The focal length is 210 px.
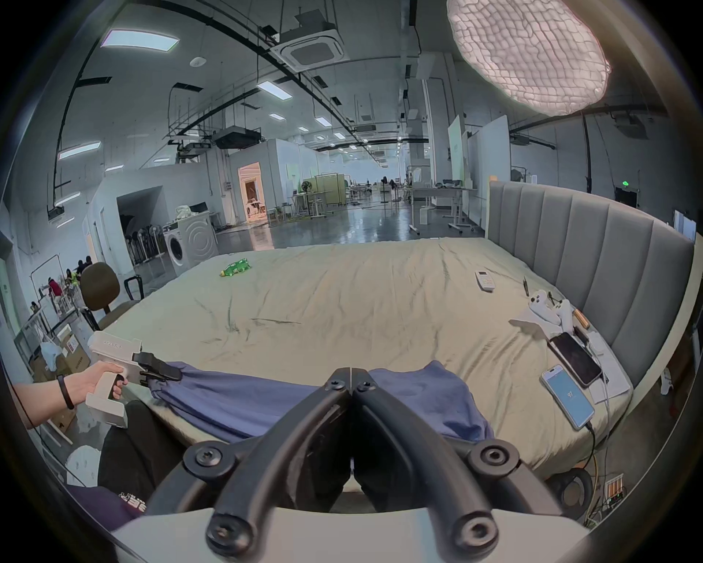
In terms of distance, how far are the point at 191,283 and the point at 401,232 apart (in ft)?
10.379

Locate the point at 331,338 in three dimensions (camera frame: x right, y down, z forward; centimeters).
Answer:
(-4.8, 13.6, 48.4)

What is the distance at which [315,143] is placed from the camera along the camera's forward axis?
659.9 centimetres

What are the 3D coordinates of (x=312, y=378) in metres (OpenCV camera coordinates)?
(-0.077, 0.191, 0.376)

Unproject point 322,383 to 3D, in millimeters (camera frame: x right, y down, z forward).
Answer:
(-56, 195, 365)

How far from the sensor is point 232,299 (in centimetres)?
70.4

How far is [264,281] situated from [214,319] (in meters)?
0.288

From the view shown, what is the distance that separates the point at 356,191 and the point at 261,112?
4.745 meters

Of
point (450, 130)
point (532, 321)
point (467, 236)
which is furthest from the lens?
point (450, 130)

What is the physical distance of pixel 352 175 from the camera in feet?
22.485

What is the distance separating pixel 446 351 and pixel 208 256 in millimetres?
3208

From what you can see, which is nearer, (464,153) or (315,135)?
(464,153)

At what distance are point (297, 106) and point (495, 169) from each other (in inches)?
274.26

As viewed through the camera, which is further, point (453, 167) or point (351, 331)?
point (453, 167)

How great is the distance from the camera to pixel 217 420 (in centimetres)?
25.8

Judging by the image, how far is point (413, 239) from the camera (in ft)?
9.831

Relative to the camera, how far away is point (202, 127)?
4638 millimetres

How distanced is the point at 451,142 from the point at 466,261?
165.93 inches

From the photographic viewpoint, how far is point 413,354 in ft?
1.340

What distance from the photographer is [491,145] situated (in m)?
2.169

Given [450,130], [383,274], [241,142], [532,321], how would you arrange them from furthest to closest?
[241,142]
[450,130]
[383,274]
[532,321]

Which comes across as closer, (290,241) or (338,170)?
(290,241)

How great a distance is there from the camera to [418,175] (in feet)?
20.581
